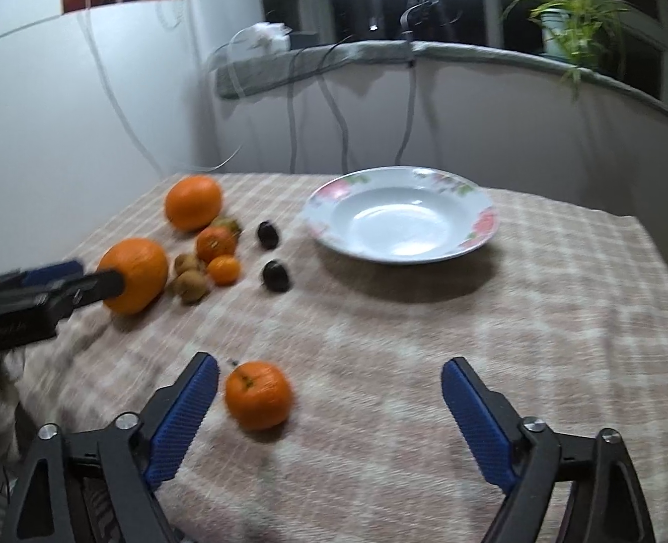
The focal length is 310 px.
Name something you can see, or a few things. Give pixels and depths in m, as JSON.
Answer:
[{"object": "empty flowered plate", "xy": [400, 212], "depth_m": 0.314}, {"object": "lone tangerine", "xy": [258, 394], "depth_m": 0.142}]

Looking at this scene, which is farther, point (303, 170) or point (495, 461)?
point (303, 170)

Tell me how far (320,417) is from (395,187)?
0.260m

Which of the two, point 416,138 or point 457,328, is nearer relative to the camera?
point 457,328

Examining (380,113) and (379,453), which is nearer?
(379,453)

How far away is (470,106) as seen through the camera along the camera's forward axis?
45.0cm

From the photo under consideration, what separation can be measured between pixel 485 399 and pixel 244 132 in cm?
70.2

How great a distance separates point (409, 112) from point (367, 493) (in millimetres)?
560

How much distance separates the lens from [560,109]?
379 millimetres

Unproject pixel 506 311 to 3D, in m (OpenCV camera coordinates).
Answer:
(0.129, 0.029, 0.205)

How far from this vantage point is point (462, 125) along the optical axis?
1.570 ft

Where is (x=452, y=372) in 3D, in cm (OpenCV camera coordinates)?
(4.3, 3.6, 10.2)

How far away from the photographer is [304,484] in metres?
0.129

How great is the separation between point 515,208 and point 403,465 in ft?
1.035

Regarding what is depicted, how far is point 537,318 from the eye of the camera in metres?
0.193

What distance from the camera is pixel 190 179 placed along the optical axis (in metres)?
0.338

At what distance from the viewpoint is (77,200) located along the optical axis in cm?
36.8

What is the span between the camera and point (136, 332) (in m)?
0.221
